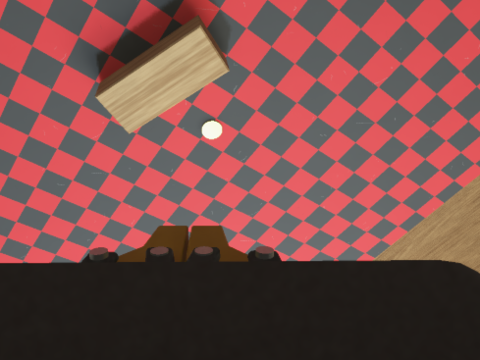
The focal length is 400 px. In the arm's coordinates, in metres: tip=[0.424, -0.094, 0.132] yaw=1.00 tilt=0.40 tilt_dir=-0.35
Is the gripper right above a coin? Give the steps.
Coin: pixel (211, 128)
Going straight down, the gripper lands at: (181, 43)
Offset right in the picture ≈ 0.023 m
Offset up in the picture ≈ -0.087 m
Picture right, in the arm's axes = (cos(yaw), sin(yaw)) = (cos(1.00), sin(1.00)) = (0.540, 0.841)
Picture up, in the arm's axes = (-sin(yaw), cos(yaw)) = (-0.841, 0.540)
Move = offset right × picture right + offset up × picture up = 0.023 × (0.540, 0.841) + (-0.087) × (-0.841, 0.540) = (0.086, -0.028) m
Target = tip + move = (0.424, -0.094) + (0.086, -0.028) = (0.510, -0.122) m
Length of the move = √(0.086² + (-0.028)²) = 0.090 m
Lined up (within 0.02 m)? 0.090 ≥ 0.02, so no
